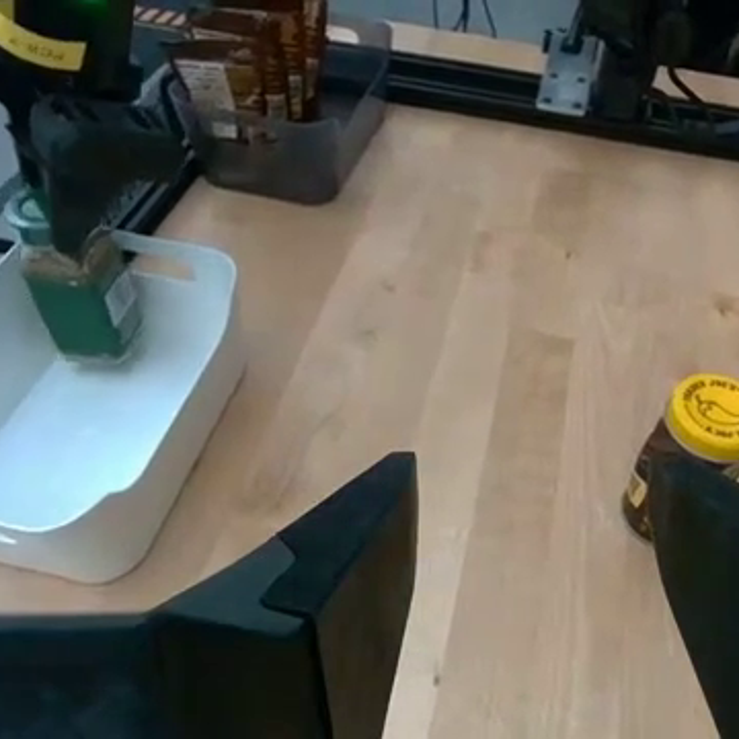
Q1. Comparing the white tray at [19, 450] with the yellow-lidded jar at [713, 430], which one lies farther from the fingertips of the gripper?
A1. white tray

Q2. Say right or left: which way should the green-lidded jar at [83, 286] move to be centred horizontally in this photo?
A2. right

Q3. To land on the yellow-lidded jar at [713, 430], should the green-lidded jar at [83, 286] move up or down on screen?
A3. down

